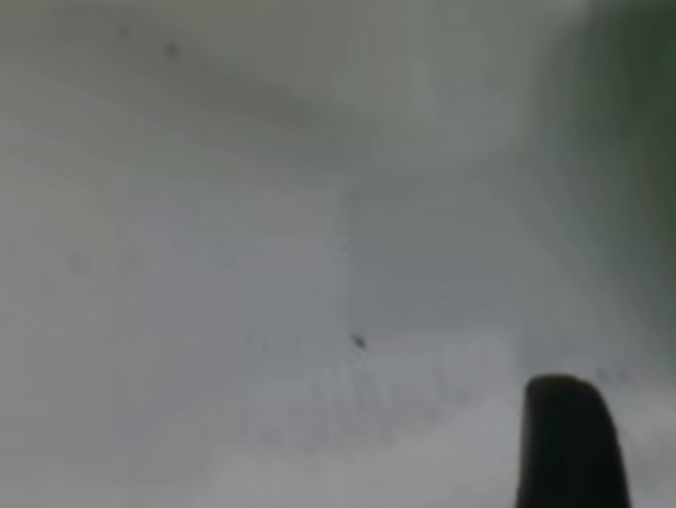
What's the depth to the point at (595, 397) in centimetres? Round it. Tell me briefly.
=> The point at (595, 397) sits 12 centimetres from the camera.
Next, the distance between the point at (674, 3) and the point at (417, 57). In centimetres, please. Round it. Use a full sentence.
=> The vector from the point at (674, 3) to the point at (417, 57) has a length of 3 centimetres.
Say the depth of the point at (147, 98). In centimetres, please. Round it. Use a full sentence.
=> The estimated depth of the point at (147, 98) from the camera is 14 centimetres.
